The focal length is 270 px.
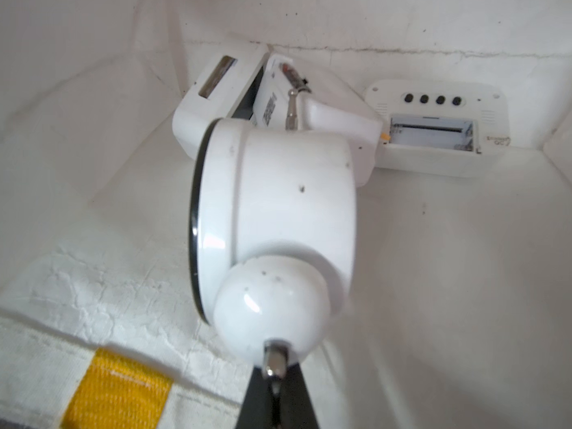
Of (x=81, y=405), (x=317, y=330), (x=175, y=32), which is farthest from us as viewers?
(x=175, y=32)

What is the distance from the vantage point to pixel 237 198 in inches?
3.43

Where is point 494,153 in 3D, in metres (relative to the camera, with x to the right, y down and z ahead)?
(0.125, -0.034, 0.170)

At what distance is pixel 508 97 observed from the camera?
7.95 inches

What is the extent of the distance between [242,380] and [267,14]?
234mm

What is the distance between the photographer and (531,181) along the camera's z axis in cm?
20.7

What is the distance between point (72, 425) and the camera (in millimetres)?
113

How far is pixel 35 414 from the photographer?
0.111 metres

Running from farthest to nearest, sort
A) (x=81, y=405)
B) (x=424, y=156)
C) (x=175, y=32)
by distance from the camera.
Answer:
(x=175, y=32) > (x=424, y=156) > (x=81, y=405)

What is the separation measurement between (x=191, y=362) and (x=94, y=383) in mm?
42

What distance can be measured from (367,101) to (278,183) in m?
0.138

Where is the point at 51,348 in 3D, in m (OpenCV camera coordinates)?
(-0.109, 0.058, 0.123)

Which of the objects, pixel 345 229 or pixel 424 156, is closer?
pixel 345 229

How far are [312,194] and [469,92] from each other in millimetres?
166

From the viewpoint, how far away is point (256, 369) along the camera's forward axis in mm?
83

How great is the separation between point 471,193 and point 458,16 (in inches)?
4.37

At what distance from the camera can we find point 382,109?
0.189m

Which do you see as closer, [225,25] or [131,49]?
[131,49]

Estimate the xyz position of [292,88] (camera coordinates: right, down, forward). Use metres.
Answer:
(0.003, -0.071, 0.164)

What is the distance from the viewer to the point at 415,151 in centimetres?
17.6

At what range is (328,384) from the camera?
0.144 meters

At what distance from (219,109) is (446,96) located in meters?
0.152
